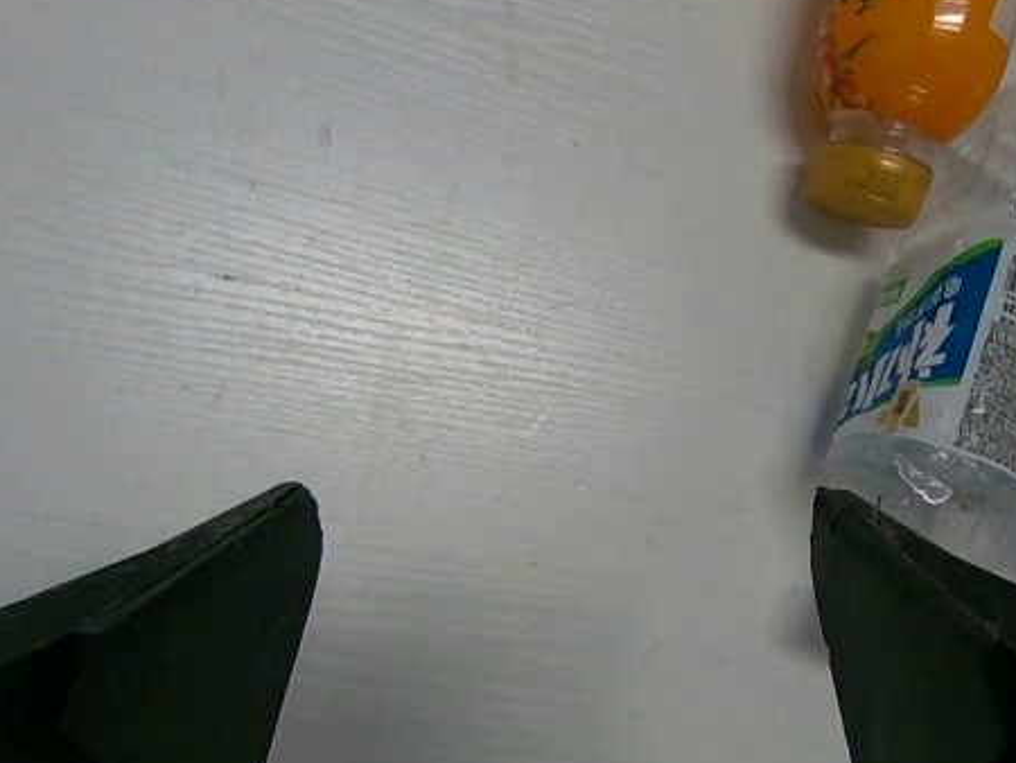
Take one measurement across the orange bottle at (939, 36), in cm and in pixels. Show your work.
Real span ≈ 5.9 cm
Opposite edges: (831, 2), (1007, 58)
Span in pixels = sqrt((1007 - 831)^2 + (58 - 2)^2) = 185 px
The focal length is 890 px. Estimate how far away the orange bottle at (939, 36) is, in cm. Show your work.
Distance from the camera = focal length * real span / span in pixels = 890 * 5.9 / 185 = 28.4 cm
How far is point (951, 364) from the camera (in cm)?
26.8
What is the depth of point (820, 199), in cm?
30.5
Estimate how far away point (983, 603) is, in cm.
9.3
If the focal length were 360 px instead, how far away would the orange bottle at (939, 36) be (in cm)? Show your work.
Distance from the camera = focal length * real span / span in pixels = 360 * 5.9 / 185 = 11.5 cm
